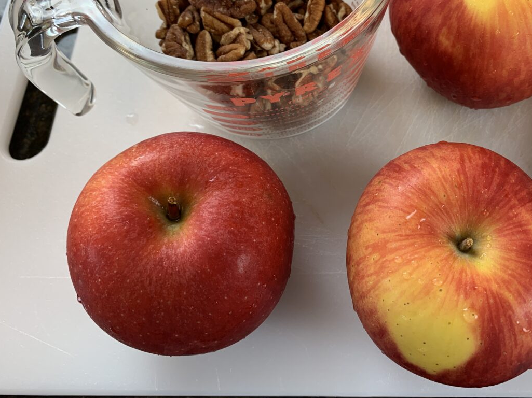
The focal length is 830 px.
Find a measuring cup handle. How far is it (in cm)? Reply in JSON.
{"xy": [42, 29], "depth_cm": 32.7}
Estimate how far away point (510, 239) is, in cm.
31.1
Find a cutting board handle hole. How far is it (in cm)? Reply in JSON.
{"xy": [37, 113], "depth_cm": 42.6}
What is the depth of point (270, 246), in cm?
32.9
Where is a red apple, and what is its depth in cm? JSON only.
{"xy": [459, 265], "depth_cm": 30.3}
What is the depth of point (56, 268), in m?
0.382
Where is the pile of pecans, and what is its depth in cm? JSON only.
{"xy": [242, 2], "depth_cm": 37.7}
